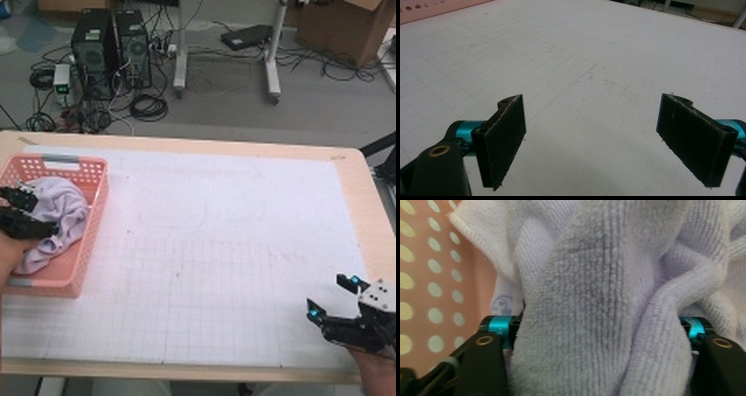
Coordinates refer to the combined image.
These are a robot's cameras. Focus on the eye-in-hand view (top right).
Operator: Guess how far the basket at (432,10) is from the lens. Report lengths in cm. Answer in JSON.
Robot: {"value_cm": 36.1}
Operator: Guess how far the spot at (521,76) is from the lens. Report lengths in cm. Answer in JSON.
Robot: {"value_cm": 22.5}
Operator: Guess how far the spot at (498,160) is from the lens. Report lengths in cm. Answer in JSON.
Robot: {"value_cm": 7.1}
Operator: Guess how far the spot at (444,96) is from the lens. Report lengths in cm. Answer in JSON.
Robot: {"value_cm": 19.8}
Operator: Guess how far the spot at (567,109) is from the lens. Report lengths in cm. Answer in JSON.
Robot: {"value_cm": 18.6}
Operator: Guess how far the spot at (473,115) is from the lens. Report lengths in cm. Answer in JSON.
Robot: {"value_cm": 17.9}
